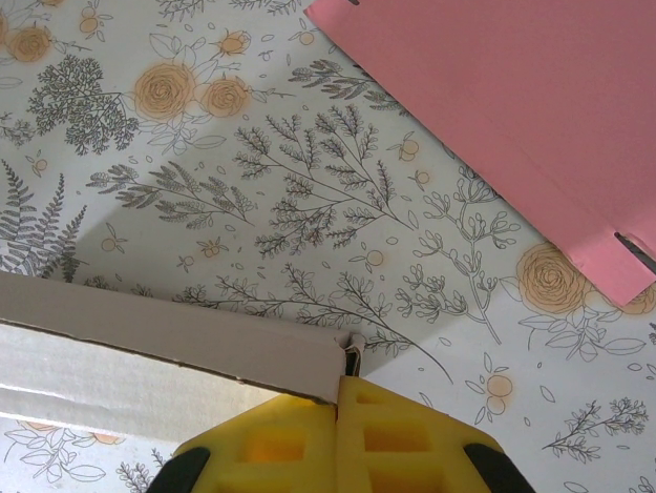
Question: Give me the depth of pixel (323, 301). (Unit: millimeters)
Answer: ~230 millimeters

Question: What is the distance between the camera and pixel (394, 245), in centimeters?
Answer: ~23.3 centimeters

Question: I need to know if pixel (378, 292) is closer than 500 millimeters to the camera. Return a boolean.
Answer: true

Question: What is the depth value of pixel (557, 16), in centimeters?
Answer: ~22.5 centimeters

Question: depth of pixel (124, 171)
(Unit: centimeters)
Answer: ~25.5 centimeters

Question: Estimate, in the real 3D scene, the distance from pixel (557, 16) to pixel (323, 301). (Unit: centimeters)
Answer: ~20.6 centimeters

